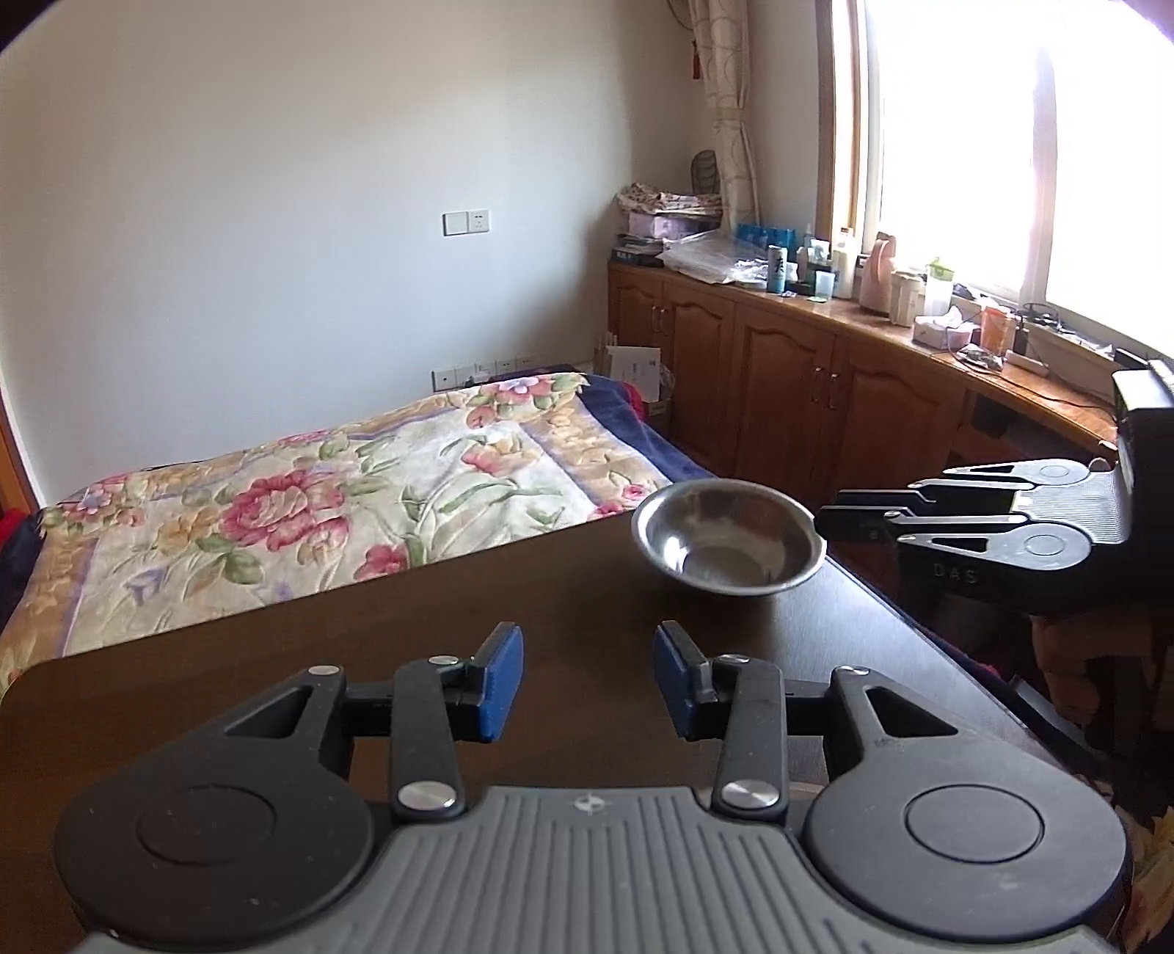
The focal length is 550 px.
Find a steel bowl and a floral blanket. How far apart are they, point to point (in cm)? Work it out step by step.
Steel bowl: pixel (731, 538), depth ≈ 41.2 cm
Floral blanket: pixel (475, 468), depth ≈ 107.3 cm
Offset in the image plane ≈ 35.6 cm
Depth offset = 107.3 - 41.2 = 66.1 cm
Total distance = √(offset in the image plane² + depth offset²) = √(35.6² + 66.1²) = 75.1 cm
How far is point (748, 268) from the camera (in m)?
1.581
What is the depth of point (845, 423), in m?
1.330
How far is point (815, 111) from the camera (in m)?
1.396
